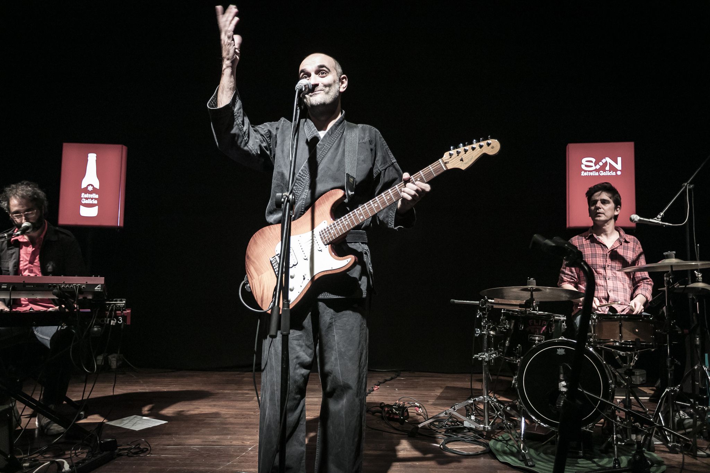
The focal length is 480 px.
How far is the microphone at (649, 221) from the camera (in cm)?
318.0
